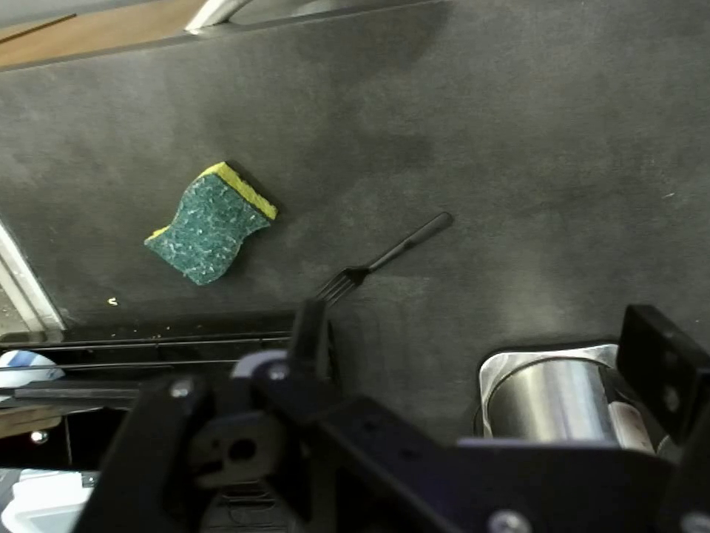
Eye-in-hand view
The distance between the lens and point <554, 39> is 0.410 metres.
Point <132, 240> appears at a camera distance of 0.546 metres.
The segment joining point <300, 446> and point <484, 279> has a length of 0.458 metres.
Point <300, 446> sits 0.101 metres from the camera.
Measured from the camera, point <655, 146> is 0.448 metres away.
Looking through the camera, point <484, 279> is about 0.537 metres away.
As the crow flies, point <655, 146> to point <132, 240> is 0.489 metres.
